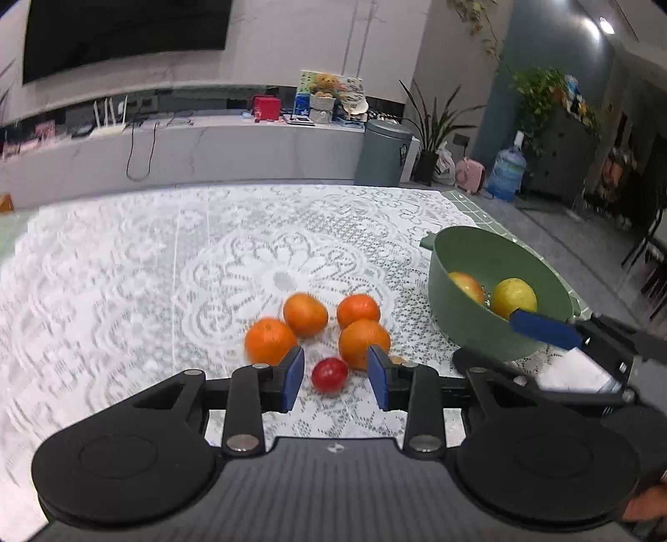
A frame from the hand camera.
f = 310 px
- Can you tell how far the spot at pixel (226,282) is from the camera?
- 35.2 centimeters.
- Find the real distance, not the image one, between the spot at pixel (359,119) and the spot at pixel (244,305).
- 170.9 centimeters.
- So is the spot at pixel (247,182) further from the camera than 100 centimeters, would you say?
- Yes.
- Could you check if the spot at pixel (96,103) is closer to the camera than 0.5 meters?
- No.
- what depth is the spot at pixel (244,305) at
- 32.9 centimeters.
